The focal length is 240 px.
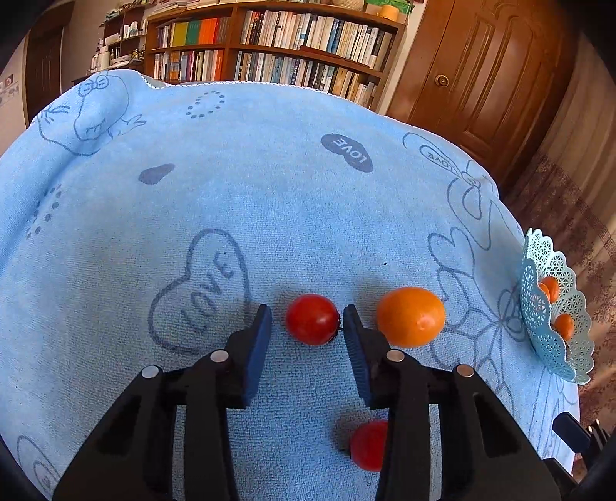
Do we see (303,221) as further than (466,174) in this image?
No

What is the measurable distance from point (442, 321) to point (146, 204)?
216mm

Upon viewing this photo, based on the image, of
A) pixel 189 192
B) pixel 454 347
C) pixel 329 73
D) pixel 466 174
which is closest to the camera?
pixel 454 347

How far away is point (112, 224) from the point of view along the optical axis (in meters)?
0.126

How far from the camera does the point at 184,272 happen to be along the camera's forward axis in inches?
4.90

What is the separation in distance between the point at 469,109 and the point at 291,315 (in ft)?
4.370

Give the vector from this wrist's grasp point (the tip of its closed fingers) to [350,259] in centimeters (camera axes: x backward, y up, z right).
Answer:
(-3.1, 3.0, 3.2)

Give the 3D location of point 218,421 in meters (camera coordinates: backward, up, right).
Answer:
(-0.048, -0.045, -0.023)

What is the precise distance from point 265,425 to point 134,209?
163 millimetres

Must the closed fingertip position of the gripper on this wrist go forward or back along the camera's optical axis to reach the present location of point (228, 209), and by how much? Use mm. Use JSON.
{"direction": "forward", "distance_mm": 30}

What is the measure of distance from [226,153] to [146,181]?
0.265 ft

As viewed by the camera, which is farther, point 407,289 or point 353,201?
point 353,201

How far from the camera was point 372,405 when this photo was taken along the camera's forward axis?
0.210 ft

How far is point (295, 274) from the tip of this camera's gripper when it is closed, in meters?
0.025

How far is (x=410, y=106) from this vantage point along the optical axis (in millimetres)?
963

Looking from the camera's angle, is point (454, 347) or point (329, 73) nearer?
point (454, 347)

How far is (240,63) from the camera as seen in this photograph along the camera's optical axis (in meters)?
0.934

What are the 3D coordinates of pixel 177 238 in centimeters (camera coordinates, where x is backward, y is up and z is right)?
(-13.6, 0.9, -8.2)

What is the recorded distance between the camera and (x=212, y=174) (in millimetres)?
179

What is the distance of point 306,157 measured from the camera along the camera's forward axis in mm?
228

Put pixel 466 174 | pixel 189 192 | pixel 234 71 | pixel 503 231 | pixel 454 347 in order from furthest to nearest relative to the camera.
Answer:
pixel 234 71 → pixel 466 174 → pixel 503 231 → pixel 189 192 → pixel 454 347

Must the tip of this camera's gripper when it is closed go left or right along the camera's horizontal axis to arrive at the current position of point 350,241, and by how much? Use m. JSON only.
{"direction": "right", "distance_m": 0.033}

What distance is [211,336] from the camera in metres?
0.109

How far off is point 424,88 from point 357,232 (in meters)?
1.194

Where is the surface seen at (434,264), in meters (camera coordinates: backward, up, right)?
(-0.179, -0.010, 0.109)

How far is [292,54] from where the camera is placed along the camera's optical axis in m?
0.808

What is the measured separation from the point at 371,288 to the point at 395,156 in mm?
230
